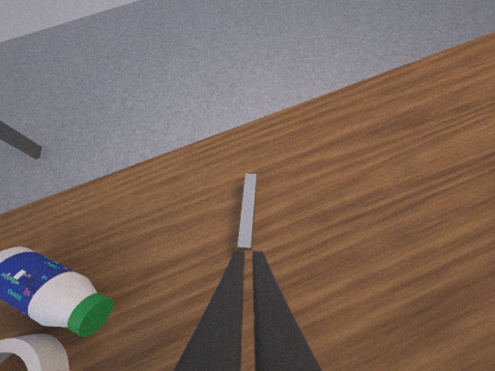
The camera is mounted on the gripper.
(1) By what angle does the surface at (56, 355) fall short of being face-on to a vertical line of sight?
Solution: roughly 90°
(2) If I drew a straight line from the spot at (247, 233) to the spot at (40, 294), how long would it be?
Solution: roughly 7.2 inches
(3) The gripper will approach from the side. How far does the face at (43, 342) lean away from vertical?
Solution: roughly 0°
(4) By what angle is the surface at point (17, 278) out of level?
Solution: roughly 10°
